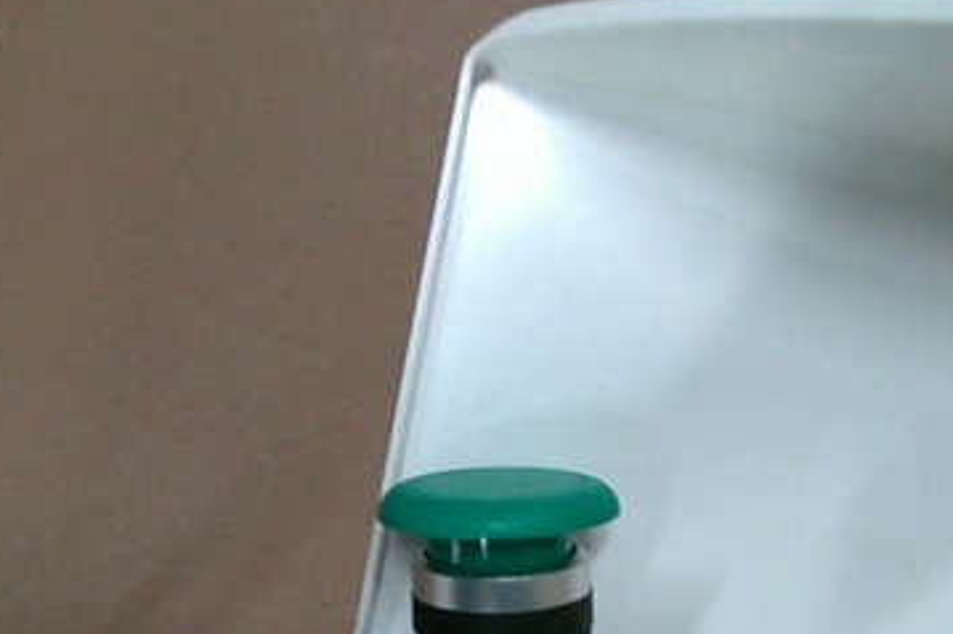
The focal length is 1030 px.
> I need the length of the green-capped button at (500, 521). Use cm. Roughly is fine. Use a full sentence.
The span of the green-capped button at (500, 521) along its longest direction is 4 centimeters.
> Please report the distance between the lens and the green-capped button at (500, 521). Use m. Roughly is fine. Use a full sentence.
From the lens, the green-capped button at (500, 521) is about 0.17 meters away.
